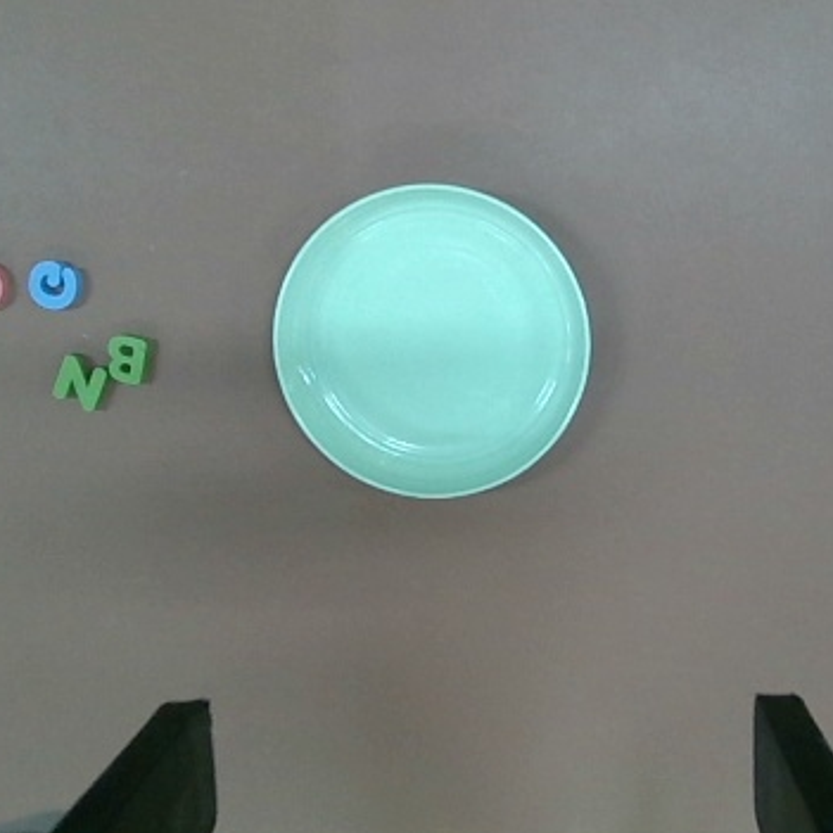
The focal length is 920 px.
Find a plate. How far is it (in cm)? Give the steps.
Pixel: (430, 309)
Edges: (274, 340), (589, 340)
Apparent size = 589 - 274 = 315 px
Actual size: about 19.7 cm
Depth = focal length * actual size / apparent size = 920 * 19.7 / 315 = 57.5 cm
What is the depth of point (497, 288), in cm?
58.9
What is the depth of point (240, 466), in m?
0.616
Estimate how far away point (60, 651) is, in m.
0.642
